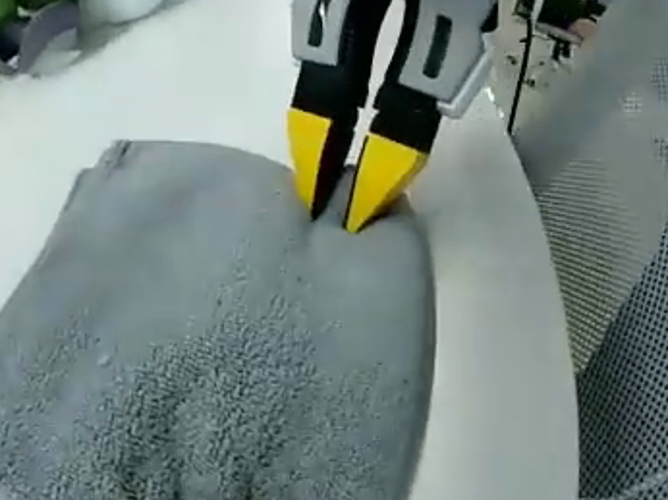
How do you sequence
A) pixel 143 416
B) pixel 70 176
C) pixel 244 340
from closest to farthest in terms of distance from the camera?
pixel 143 416, pixel 244 340, pixel 70 176

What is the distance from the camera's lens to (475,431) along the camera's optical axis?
142 millimetres

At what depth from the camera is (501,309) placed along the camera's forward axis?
181mm

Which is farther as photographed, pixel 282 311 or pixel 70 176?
pixel 70 176

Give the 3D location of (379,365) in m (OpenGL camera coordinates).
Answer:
(0.017, -0.040, -0.141)

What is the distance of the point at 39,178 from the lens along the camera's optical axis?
0.236 meters

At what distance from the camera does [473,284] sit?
0.188m

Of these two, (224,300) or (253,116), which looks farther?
(253,116)

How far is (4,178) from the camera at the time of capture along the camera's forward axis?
0.241m

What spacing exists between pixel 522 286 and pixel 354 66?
0.127 meters

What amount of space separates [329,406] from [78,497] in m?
0.085

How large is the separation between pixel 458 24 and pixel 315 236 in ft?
0.354

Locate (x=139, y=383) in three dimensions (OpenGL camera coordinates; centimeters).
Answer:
(-6.1, -4.2, -11.4)

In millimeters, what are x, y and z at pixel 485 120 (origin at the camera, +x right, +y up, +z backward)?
(121, 103, -293)

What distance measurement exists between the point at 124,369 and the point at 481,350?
142mm

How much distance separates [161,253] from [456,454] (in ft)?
0.464

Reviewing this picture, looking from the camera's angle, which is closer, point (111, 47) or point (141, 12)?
point (111, 47)

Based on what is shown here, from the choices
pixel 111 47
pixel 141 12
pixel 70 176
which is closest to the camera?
pixel 70 176

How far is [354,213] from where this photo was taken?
17.4cm

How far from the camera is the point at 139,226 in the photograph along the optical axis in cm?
16.4

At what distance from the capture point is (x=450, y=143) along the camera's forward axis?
265mm

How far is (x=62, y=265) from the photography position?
0.143m

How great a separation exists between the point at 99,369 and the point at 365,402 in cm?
9.1
